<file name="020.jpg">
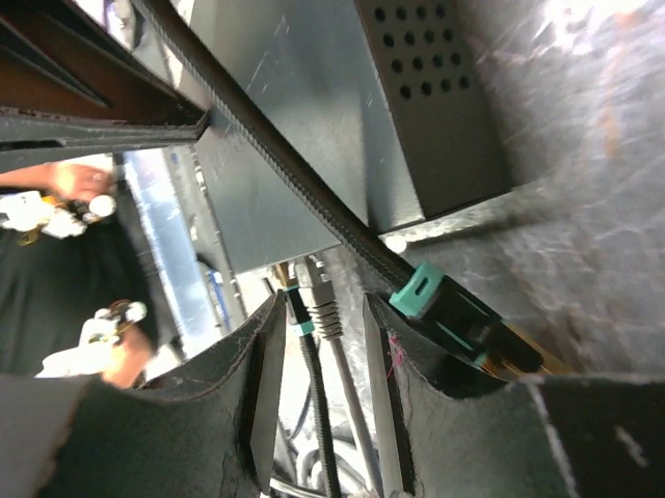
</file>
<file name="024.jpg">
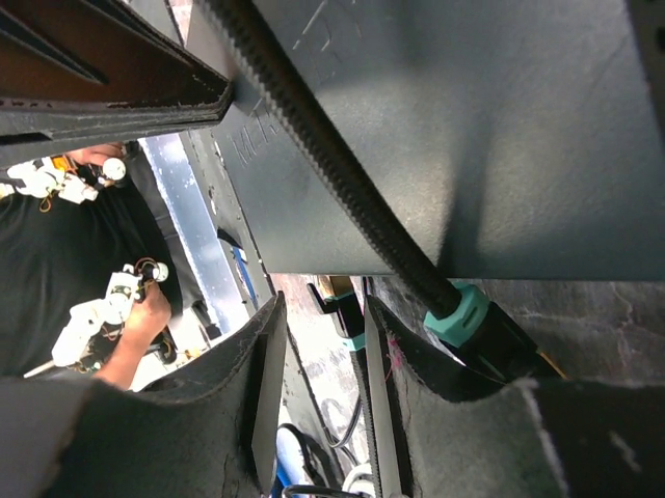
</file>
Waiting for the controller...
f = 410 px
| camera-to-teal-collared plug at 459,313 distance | 82 mm |
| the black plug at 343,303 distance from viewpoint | 145 mm |
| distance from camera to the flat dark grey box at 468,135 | 56 mm |
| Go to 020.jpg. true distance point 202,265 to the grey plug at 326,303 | 266 mm |
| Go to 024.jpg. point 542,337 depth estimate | 93 mm |
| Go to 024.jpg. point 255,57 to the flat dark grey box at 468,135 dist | 34 mm |
